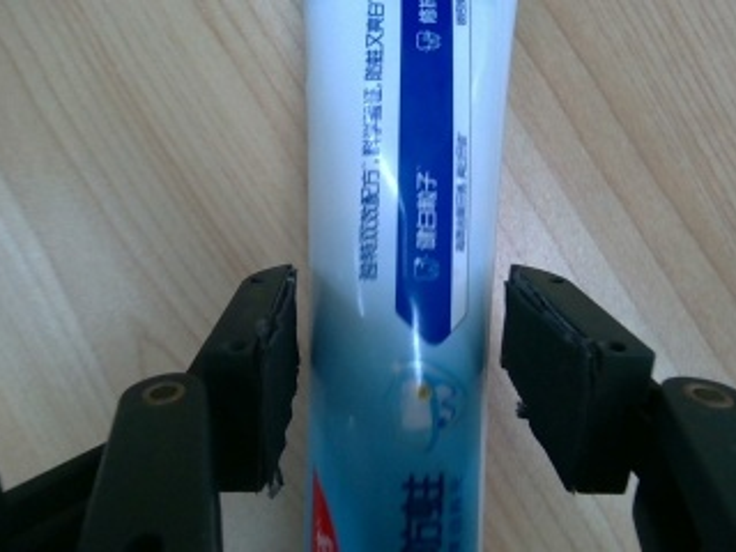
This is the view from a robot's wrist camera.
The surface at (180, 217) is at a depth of 128 mm.
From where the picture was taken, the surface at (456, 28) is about 101 mm away.
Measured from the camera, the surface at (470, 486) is 82 mm away.
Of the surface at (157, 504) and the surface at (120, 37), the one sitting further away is the surface at (120, 37).
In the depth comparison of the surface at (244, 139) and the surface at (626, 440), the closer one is the surface at (626, 440).
